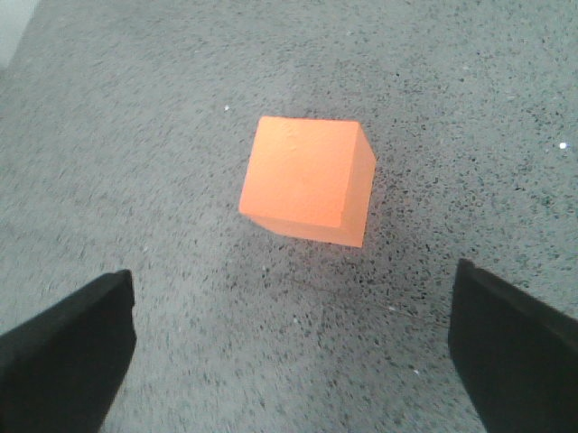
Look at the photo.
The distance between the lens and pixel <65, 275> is 33.6 cm.
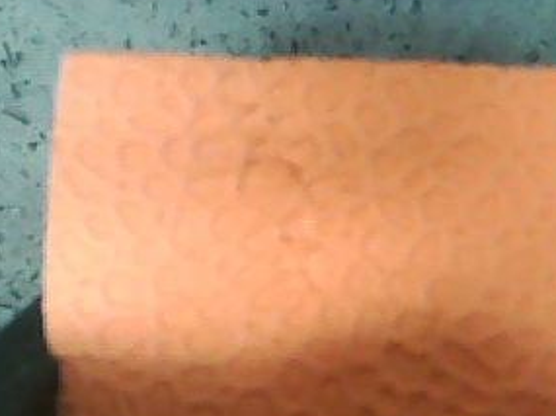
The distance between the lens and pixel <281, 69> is 9.3 cm.
